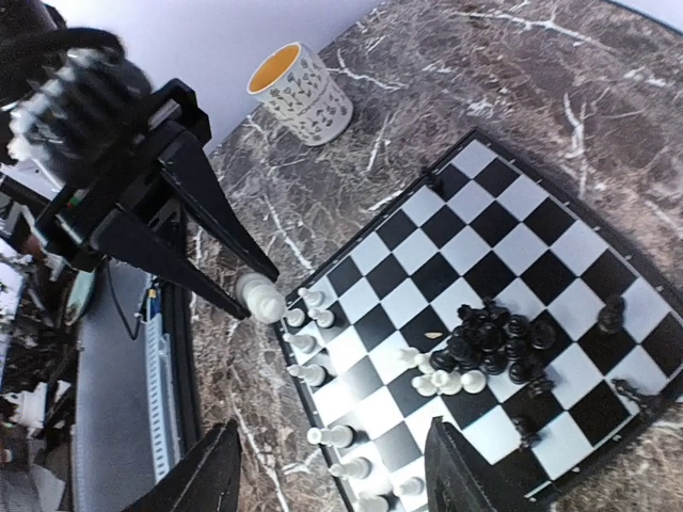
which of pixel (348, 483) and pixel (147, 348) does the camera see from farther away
Pixel (147, 348)
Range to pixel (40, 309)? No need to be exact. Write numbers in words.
Two hundred sixty-two centimetres
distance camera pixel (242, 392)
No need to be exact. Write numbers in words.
Thirty-eight centimetres
